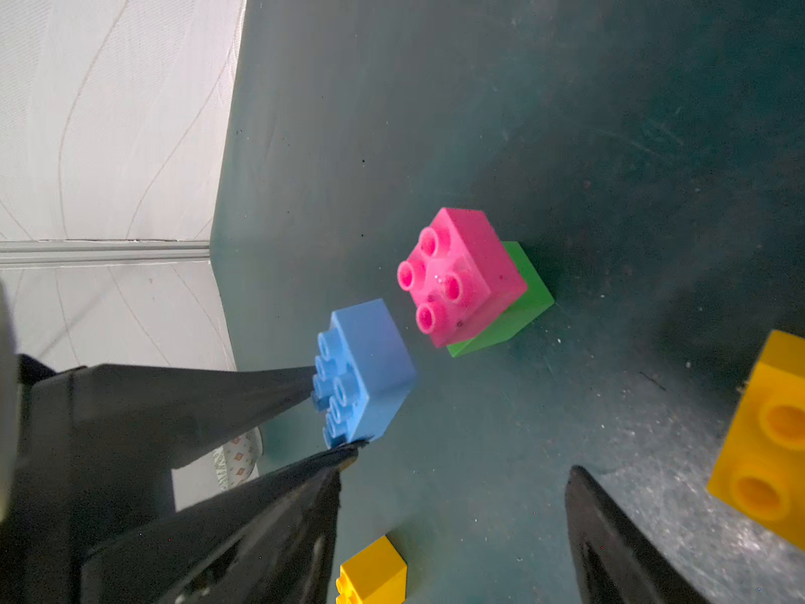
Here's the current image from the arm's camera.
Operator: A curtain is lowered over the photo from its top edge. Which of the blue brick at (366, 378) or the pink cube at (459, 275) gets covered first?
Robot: The pink cube.
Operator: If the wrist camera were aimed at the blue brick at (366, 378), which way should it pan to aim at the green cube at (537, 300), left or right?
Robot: Right.
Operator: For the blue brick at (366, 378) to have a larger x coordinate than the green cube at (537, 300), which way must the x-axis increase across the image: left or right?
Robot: Left.
